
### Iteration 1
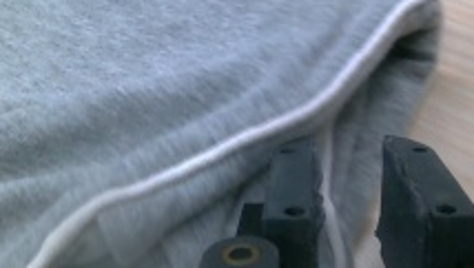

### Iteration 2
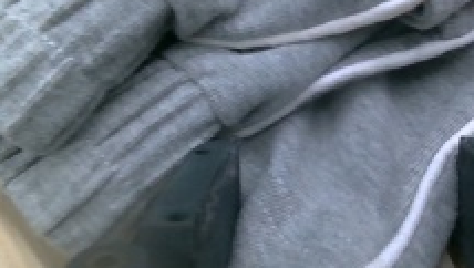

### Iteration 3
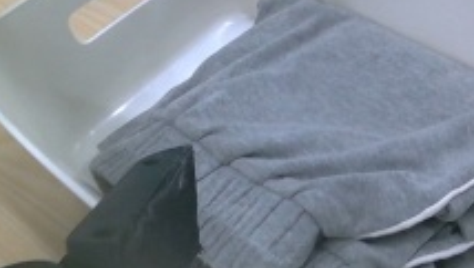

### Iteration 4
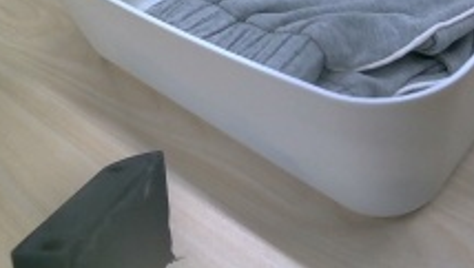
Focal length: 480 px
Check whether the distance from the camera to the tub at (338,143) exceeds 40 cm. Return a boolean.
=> False
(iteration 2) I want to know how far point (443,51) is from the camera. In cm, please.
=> Around 10.6 cm
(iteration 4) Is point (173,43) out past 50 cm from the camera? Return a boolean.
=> False
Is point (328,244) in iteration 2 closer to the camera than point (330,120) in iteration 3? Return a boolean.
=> True
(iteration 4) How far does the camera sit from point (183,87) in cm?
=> Around 25.5 cm
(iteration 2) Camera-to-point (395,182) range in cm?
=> Around 9.1 cm
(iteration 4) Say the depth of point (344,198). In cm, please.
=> Around 21.8 cm
